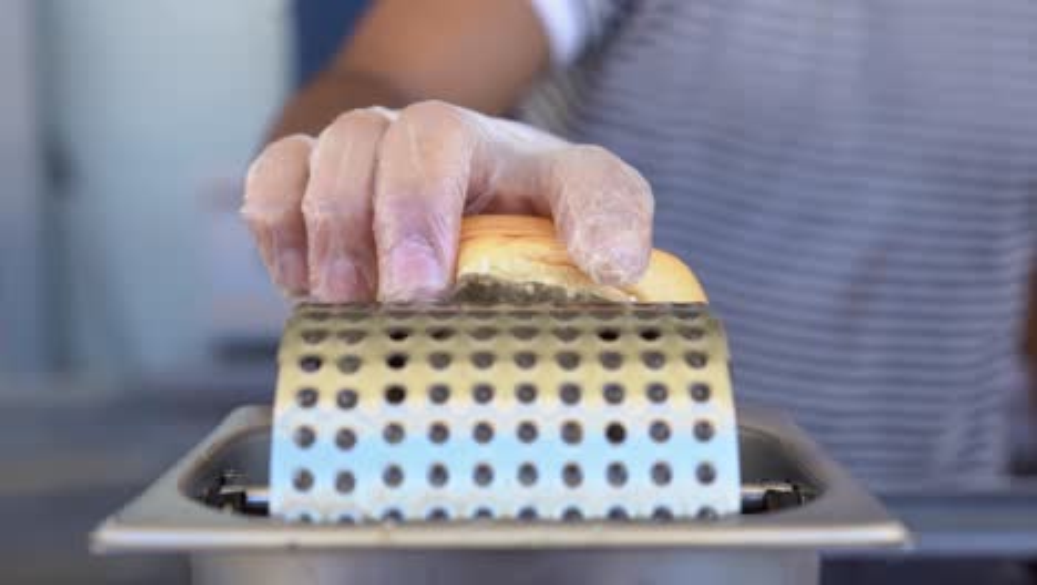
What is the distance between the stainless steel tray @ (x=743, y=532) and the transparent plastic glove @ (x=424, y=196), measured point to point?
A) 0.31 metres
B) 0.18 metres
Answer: B) 0.18 metres
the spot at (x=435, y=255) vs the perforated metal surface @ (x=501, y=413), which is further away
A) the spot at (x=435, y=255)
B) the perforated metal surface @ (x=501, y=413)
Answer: A) the spot at (x=435, y=255)
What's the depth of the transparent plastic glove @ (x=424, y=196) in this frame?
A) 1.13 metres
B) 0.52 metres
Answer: B) 0.52 metres
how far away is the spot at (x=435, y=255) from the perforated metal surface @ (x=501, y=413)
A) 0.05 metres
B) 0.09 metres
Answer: B) 0.09 metres
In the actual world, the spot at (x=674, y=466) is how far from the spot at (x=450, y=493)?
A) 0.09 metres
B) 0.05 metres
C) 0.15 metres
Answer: B) 0.05 metres
